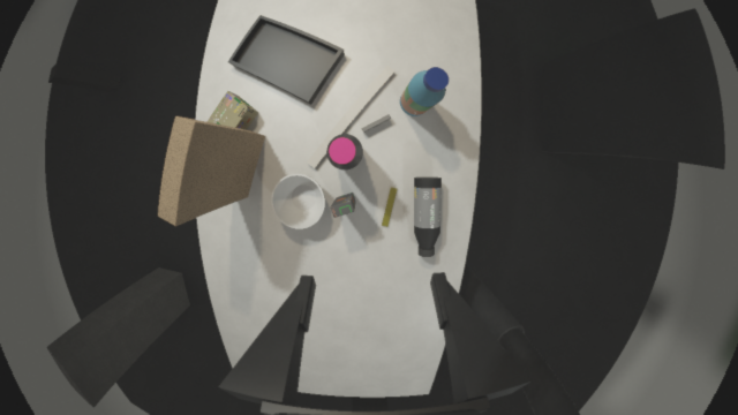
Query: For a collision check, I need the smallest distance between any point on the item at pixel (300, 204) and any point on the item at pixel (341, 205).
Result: 0.014 metres
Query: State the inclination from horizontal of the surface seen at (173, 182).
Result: 0°
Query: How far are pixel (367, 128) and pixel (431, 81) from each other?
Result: 0.149 metres
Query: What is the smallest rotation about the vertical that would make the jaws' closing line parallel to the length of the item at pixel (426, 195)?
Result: 90°
